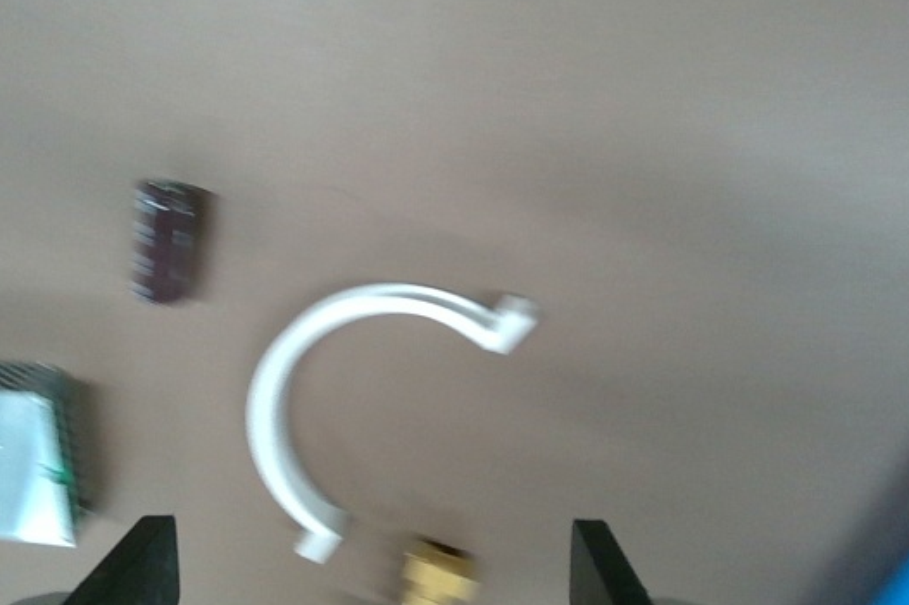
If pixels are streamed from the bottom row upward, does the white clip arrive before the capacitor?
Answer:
Yes
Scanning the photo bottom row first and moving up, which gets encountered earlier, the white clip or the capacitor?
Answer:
The white clip
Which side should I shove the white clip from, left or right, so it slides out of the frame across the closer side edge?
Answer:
Right
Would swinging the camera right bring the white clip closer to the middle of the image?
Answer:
No
